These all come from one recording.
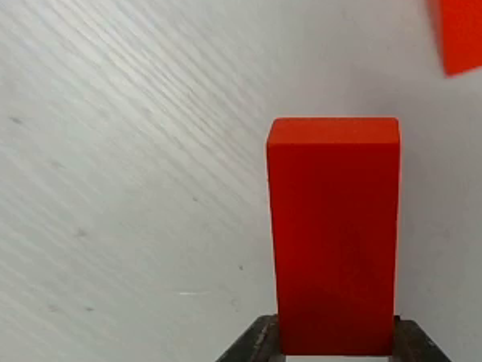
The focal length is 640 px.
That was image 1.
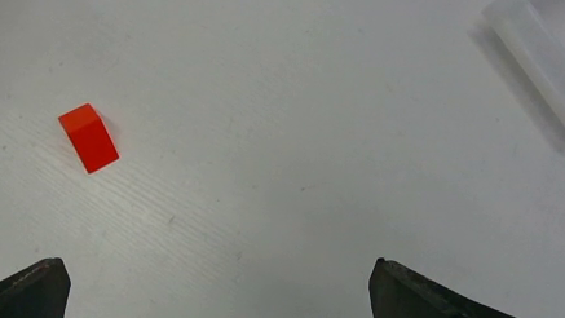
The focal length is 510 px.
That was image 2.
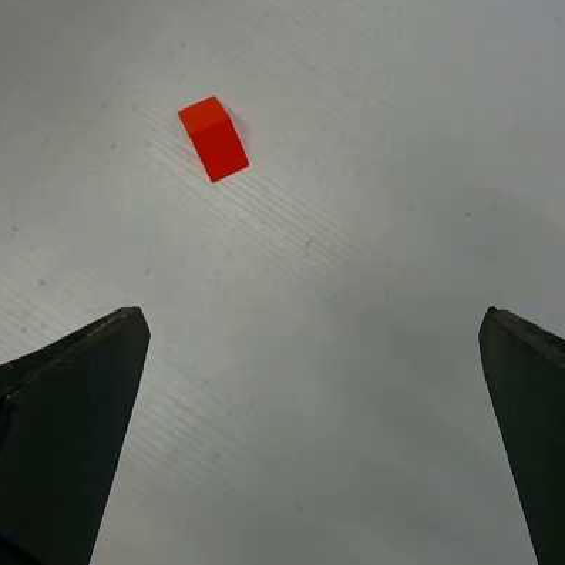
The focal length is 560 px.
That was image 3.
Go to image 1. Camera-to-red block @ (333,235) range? Around 12.0 centimetres.
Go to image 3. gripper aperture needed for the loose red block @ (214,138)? I'd put it at 2.5 centimetres.
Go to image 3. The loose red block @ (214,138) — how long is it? I make the loose red block @ (214,138) about 4.6 centimetres.
